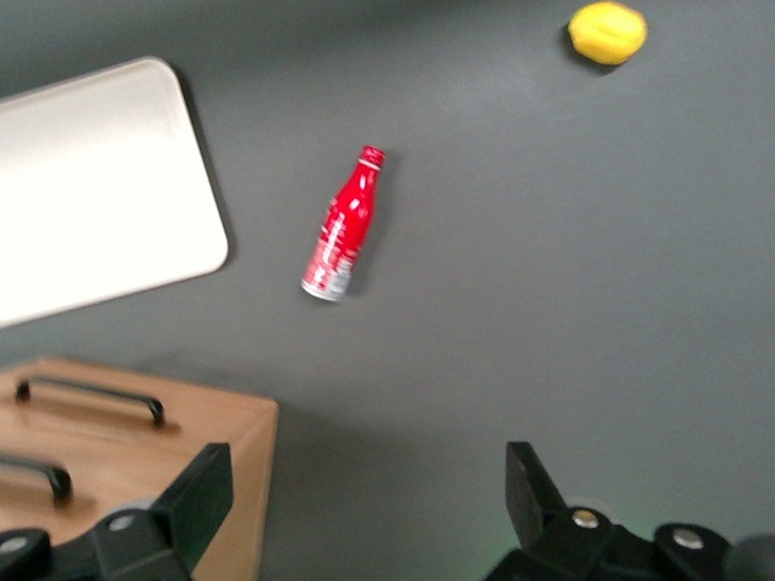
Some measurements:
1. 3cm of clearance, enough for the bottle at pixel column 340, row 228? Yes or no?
no
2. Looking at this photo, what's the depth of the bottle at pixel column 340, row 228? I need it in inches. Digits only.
21.2
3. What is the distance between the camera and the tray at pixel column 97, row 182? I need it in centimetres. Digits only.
58.0
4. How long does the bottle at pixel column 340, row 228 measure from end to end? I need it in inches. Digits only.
7.3
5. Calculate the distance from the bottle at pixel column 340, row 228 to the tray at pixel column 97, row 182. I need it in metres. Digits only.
0.320
